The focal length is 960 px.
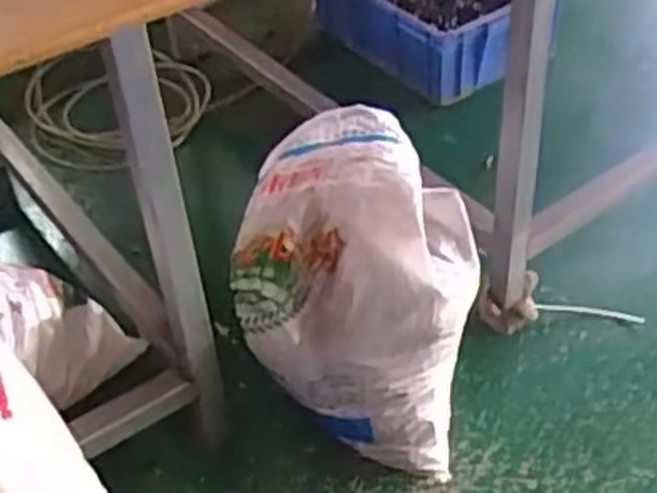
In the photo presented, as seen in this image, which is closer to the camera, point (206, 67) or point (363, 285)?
point (363, 285)

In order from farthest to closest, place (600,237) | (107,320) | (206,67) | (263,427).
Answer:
(206,67) → (600,237) → (107,320) → (263,427)

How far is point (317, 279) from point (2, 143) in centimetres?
81.0

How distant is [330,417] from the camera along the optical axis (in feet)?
4.335

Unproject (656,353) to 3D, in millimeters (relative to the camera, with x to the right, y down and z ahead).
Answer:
(515, 169, 1478)

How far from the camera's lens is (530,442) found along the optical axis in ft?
4.498

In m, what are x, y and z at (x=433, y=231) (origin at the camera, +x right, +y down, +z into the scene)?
(0.153, -0.021, 1.389)

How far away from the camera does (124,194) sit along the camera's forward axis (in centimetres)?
195.0

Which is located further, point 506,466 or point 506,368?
point 506,368

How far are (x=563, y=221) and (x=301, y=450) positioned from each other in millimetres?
540

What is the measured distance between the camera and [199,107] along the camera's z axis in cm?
216.2

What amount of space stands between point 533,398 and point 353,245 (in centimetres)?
37.1

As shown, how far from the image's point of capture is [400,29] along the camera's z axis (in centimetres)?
208.7

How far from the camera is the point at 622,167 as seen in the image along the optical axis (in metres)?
1.559

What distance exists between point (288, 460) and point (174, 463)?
0.562 ft

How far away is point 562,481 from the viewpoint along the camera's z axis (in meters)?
1.317

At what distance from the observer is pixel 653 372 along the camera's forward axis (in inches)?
57.19

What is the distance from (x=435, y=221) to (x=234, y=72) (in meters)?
0.817

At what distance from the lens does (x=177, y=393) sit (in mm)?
1319

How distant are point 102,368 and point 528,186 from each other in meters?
0.717

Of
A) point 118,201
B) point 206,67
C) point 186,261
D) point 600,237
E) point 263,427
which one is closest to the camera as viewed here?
point 186,261

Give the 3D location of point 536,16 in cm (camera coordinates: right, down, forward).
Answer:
(24.7, -27.1, 113.9)

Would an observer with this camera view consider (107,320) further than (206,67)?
No
